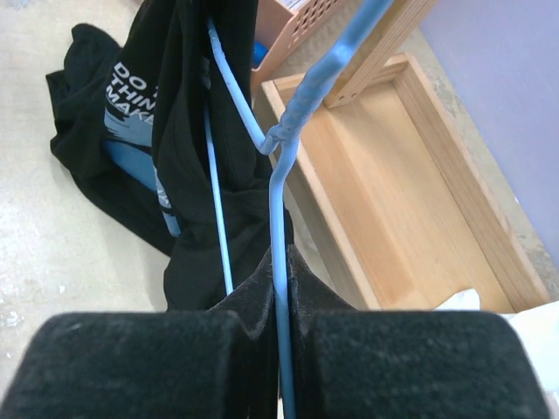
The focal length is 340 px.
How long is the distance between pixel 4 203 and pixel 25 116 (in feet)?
0.326

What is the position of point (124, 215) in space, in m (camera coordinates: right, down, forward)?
(-0.170, 0.001, 0.360)

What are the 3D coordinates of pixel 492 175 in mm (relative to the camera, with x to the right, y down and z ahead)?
(319, -59, 524)

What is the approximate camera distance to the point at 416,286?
1.403 ft

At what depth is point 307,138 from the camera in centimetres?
44.6

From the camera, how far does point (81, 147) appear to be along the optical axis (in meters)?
0.327

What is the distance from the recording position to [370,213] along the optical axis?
0.440 metres

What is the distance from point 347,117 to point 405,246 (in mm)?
191

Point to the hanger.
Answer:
[276, 201]

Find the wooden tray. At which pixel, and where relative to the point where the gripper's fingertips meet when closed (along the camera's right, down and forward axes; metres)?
[384, 201], offset (0.132, -0.033, 0.302)

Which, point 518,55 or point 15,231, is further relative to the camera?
point 518,55

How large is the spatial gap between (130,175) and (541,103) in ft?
1.741

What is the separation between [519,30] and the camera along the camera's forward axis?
0.454 metres

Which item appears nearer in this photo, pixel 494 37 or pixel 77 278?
pixel 77 278

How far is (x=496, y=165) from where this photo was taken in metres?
0.532

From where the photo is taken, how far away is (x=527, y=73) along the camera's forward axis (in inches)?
18.21

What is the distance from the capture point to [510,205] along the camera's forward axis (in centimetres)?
51.7

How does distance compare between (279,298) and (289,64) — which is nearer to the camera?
(279,298)

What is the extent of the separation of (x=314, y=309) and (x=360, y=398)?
50 millimetres
